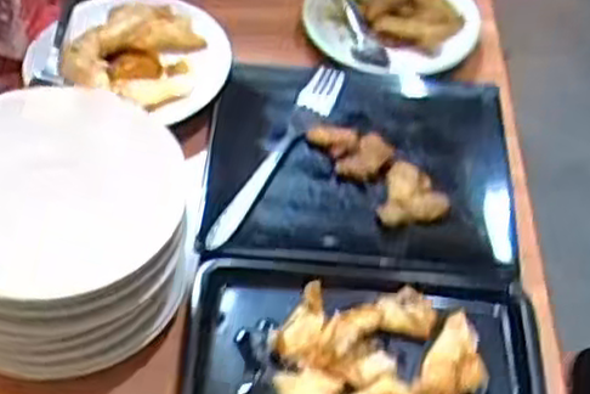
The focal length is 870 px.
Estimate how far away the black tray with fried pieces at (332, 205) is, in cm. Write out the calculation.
Endpoints: (208, 155), (513, 188)
Physical size: about 20.8 cm
Apparent size = sqrt((513 - 208)^2 + (188 - 155)^2) = 307 px
Distance = focal length * physical size / apparent size = 870 * 20.8 / 307 = 58.9 cm
